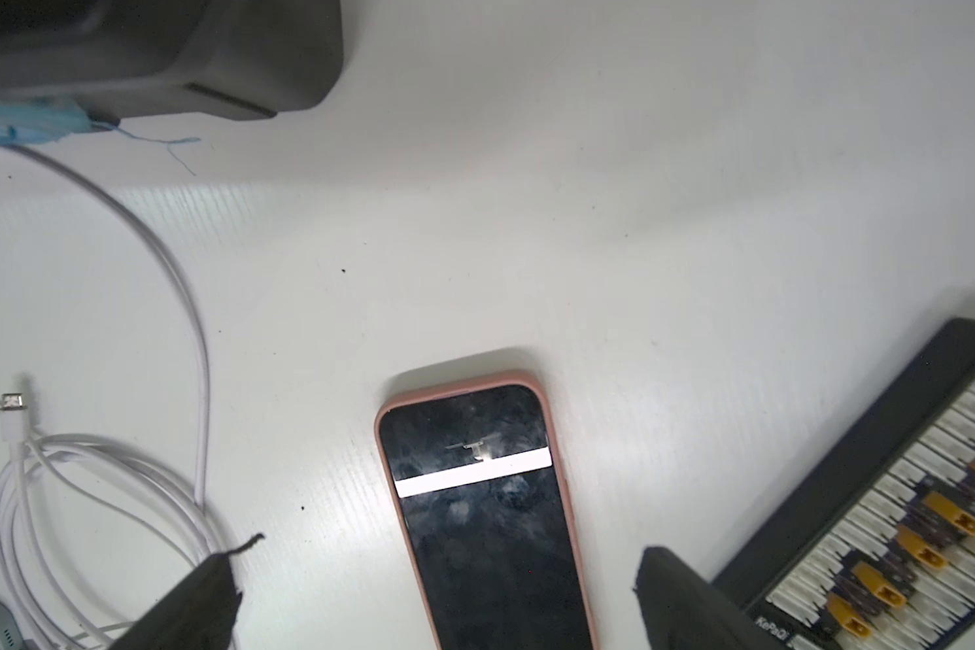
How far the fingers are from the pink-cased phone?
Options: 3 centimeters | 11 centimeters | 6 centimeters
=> 11 centimeters
